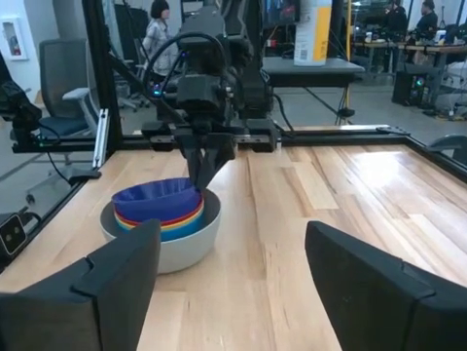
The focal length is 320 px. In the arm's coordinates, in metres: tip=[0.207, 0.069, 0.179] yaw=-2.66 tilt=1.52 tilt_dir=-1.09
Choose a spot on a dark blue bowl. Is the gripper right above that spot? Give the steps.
Dark blue bowl: at (163, 200)
Going straight down, the gripper lands: below the image
Error right in the image ≈ -0.068 m
Error up in the image ≈ 0.237 m
Image right, in the arm's axes = (cos(yaw), sin(yaw)) = (cos(-2.66), sin(-2.66)) = (-0.886, -0.463)
Image up, in the arm's axes = (-sin(yaw), cos(yaw)) = (0.463, -0.886)
Move = error right × image right + error up × image up = -0.068 × (-0.886, -0.463) + 0.237 × (0.463, -0.886) = (0.170, -0.178) m
Goal = tip + move = (0.207, 0.069) + (0.170, -0.178) = (0.377, -0.109) m
Distance to move = √(0.170² + (-0.178)²) = 0.246 m
Lined up (within 0.02 m)? 0.246 ≥ 0.02, so no
